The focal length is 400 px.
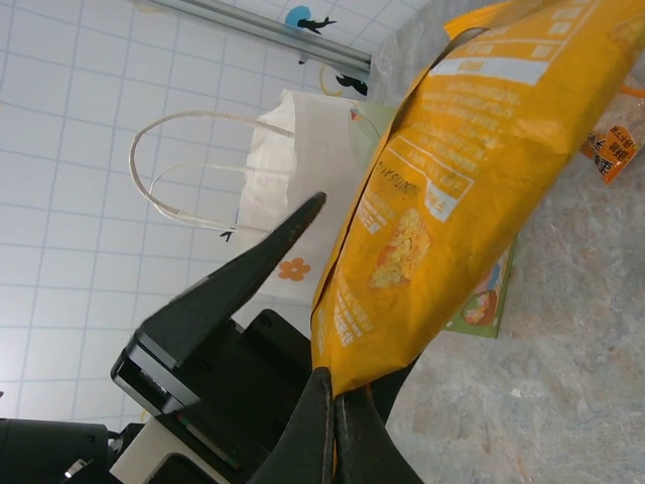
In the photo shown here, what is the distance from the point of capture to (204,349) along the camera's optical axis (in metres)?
0.16

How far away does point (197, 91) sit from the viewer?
2.421ft

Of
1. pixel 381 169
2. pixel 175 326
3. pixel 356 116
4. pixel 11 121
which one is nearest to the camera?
pixel 381 169

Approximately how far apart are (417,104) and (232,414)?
12.1 cm

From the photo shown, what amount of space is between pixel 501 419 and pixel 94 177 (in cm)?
70.2

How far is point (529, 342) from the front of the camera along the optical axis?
0.38 metres

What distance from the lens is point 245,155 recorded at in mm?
773

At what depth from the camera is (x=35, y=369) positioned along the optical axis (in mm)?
638

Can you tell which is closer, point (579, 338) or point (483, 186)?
point (483, 186)

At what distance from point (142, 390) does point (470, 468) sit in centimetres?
39.9

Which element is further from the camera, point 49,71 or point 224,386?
point 49,71

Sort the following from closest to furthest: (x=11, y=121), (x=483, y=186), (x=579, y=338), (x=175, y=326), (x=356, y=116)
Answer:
(x=483, y=186) → (x=175, y=326) → (x=356, y=116) → (x=579, y=338) → (x=11, y=121)

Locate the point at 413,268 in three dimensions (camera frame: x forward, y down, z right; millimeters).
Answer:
(78, 5, 17)

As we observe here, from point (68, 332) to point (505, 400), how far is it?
0.67m

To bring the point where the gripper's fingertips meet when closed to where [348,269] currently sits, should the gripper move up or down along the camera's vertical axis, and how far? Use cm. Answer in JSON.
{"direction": "up", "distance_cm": 2.9}

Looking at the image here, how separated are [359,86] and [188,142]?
390 mm

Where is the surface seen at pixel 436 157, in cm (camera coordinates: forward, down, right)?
(8.3, -1.8, 2.3)

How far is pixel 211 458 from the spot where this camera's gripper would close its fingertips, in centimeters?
8.1

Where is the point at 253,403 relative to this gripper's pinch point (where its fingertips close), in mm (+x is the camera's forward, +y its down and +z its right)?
(57, 27, -30)

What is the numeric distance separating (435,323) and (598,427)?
1.087 ft

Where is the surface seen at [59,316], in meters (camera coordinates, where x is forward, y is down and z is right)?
(0.651, 0.123, -0.445)

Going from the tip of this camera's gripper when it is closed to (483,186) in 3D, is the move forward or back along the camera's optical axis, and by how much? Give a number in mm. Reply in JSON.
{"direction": "back", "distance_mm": 25}

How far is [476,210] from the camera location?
0.230 ft

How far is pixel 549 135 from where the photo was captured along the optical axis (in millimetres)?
64

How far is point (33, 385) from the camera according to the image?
25.05 inches

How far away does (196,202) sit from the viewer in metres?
0.74

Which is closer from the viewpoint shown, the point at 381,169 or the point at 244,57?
the point at 381,169
